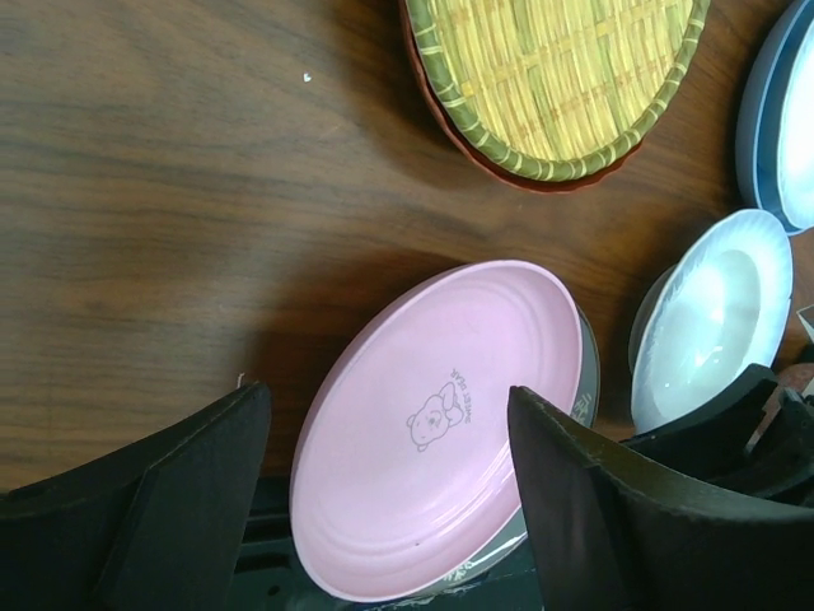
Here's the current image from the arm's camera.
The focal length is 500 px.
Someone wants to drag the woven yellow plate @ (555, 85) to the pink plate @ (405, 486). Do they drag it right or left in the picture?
Left.
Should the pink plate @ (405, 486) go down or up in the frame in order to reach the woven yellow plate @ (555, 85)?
Up.
